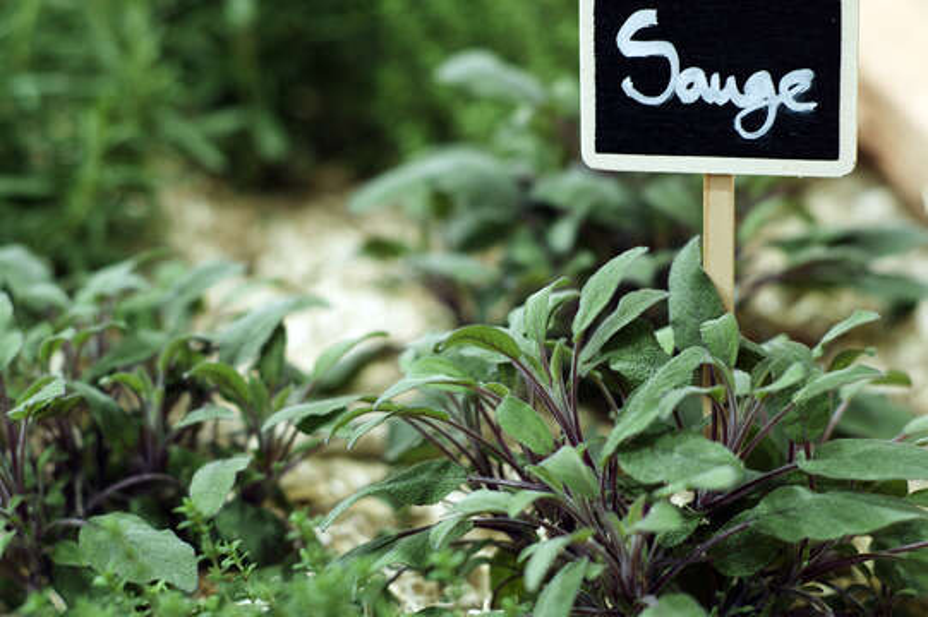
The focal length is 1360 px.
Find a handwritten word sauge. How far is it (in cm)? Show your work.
Position in the image: (712, 84)
Edges: (620, 48), (810, 112)
Apparent size = √((810 - 620)² + (112 - 48)²) = 200 px
Real size ≈ 7.0 cm
Depth = focal length · real size / apparent size = 1360 · 7.0 / 200 = 47.6 cm
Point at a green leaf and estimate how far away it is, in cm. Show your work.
Position in the image: (827, 515)
Edges: (753, 516), (925, 513)
Apparent size = √((925 - 753)² + (516 - 513)²) = 172 px
Real size ≈ 5.3 cm
Depth = focal length · real size / apparent size = 1360 · 5.3 / 172 = 41.9 cm
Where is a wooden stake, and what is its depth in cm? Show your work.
Position in the image: (717, 254)
Edges: (711, 436), (721, 175)
Apparent size = √((721 - 711)² + (436 - 175)²) = 261 px
Real size ≈ 9.3 cm
Depth = focal length · real size / apparent size = 1360 · 9.3 / 261 = 48.5 cm
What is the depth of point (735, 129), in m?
0.475
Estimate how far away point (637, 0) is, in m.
0.472
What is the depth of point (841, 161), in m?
0.475
